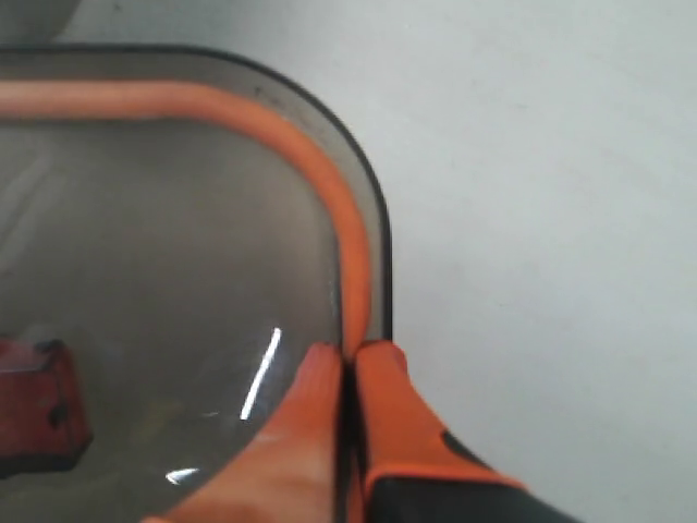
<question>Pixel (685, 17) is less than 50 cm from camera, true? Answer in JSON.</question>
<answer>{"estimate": true}</answer>
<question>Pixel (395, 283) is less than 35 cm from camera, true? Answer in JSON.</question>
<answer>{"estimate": true}</answer>
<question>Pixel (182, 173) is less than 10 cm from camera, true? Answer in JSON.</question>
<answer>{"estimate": false}</answer>
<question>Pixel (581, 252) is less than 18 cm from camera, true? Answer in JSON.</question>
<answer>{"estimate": false}</answer>
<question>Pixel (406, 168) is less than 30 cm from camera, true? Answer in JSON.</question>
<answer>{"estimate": true}</answer>
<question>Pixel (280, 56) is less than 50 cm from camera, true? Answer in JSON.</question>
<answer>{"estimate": true}</answer>
